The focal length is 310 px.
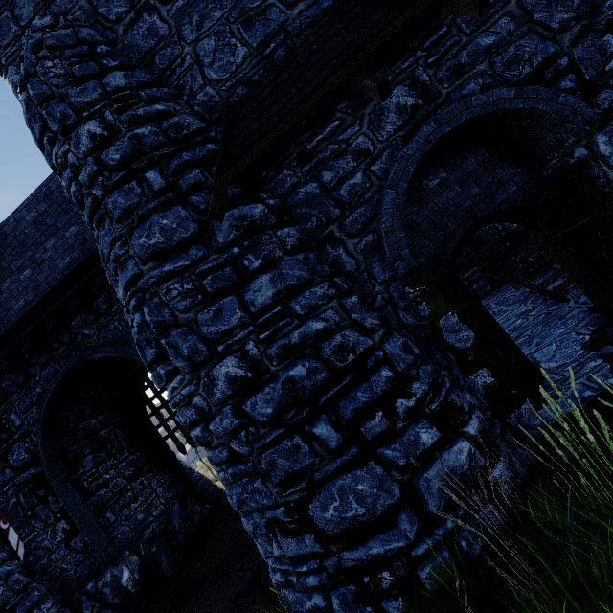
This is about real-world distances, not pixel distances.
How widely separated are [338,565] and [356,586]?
0.29 m

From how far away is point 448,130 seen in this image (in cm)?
436

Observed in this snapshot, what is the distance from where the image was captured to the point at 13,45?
5.42 m

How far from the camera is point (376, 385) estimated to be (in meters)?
3.80

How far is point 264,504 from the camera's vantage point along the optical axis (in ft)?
12.6

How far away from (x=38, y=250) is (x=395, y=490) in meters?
10.6

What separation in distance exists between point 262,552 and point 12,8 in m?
9.95

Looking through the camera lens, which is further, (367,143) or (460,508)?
(367,143)

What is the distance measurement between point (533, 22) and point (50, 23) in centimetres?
762

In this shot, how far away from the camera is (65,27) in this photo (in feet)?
16.9

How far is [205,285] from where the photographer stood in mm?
3986

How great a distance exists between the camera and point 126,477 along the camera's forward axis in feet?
35.9

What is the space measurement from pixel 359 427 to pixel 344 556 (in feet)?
4.53

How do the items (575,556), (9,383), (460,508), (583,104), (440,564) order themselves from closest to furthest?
(575,556)
(440,564)
(460,508)
(583,104)
(9,383)

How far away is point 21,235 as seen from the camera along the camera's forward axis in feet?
28.4

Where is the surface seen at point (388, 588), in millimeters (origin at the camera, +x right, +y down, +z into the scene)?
(890, 3067, 3332)

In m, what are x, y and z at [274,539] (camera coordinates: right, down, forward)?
(-0.41, 3.01, 3.96)

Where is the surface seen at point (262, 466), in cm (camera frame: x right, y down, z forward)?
(-53, 195, 372)

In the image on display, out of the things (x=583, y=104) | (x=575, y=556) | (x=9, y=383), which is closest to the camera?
(x=575, y=556)

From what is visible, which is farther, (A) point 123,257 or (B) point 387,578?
(A) point 123,257

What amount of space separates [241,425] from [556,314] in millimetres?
7292

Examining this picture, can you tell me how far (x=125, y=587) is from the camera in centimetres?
862

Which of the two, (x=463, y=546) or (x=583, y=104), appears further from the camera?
(x=583, y=104)
